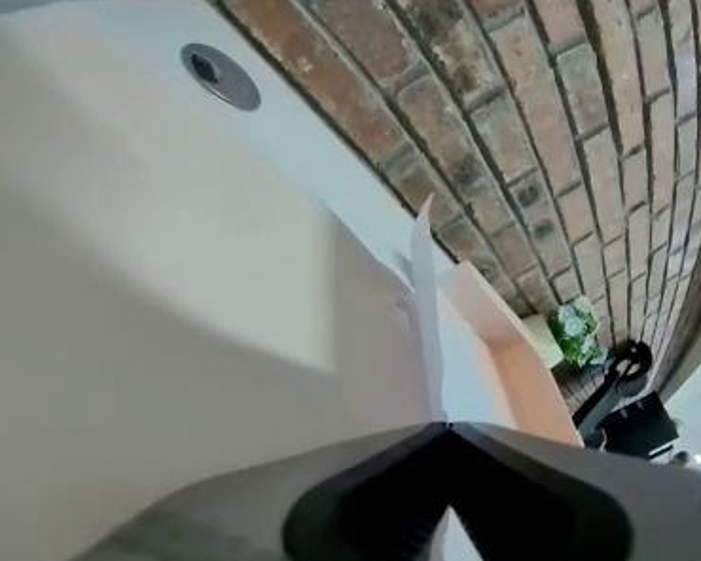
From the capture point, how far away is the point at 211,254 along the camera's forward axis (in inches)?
4.60

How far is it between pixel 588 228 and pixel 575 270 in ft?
0.34

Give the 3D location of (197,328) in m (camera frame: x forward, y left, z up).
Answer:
(0.098, 0.052, -0.016)

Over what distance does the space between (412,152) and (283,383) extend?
28.1 cm

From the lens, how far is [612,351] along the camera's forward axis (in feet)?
2.29

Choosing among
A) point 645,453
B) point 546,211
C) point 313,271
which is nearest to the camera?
point 313,271

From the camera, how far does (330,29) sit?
0.22 meters

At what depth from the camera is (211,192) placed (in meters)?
0.13

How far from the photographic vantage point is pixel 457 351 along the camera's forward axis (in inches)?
9.98

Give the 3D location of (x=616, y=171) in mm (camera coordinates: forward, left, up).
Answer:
(279, -371, 164)

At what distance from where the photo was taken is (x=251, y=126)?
17.9 cm

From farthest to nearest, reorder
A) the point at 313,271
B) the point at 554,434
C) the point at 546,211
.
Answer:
the point at 546,211 > the point at 554,434 > the point at 313,271

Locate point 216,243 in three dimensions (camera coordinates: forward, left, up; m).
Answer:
(0.122, 0.056, 0.015)

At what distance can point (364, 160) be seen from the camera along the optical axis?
0.31 metres

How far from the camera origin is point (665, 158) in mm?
244

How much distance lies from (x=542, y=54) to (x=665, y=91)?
8.22 inches

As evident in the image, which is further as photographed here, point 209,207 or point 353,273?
point 353,273

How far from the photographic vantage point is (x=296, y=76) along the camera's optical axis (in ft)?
0.83

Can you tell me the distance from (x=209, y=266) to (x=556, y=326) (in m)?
0.54

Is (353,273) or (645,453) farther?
(645,453)

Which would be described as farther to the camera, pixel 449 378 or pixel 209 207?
pixel 449 378

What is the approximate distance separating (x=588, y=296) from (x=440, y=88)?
54.3 cm

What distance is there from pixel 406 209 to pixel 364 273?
187 millimetres
